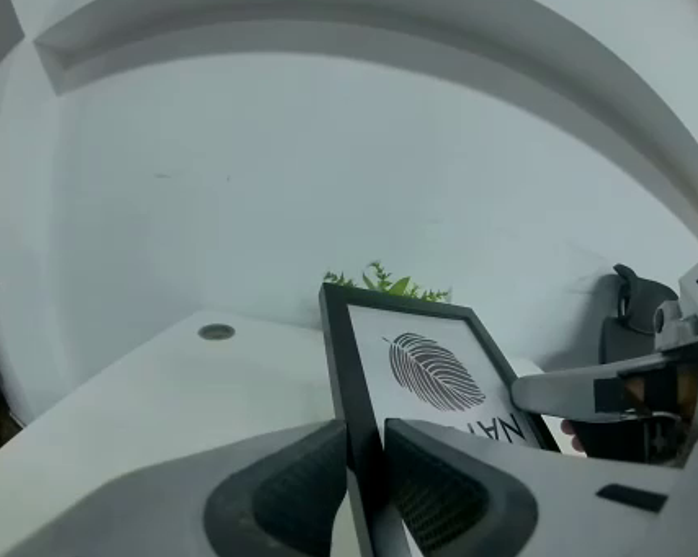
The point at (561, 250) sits 0.493 meters from the camera.
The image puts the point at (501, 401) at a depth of 0.140 meters.
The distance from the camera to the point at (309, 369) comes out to 0.373 meters.
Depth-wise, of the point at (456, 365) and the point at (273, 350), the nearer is the point at (456, 365).
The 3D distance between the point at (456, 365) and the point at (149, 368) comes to 0.398 meters.
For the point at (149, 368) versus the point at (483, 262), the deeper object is the point at (483, 262).
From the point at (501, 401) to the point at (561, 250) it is 0.572 meters.
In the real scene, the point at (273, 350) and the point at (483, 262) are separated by 0.470 meters, point to point.
